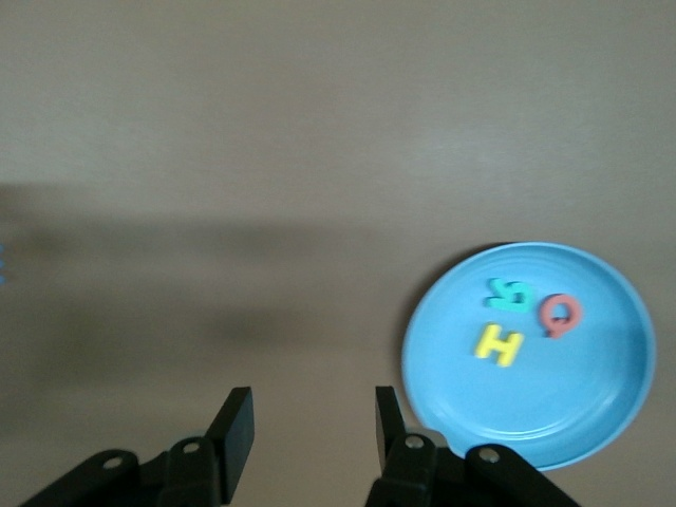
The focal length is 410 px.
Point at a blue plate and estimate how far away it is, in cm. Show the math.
Pixel: (529, 345)
Edge pixels: (407, 331), (652, 374)
Apparent size = sqrt((652 - 407)**2 + (374 - 331)**2) = 249 px
Actual size ~ 19.7 cm
Depth = focal length * actual size / apparent size = 410 * 19.7 / 249 = 32.4 cm
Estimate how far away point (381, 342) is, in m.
0.362
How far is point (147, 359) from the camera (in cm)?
38.1
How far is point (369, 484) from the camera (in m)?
0.381
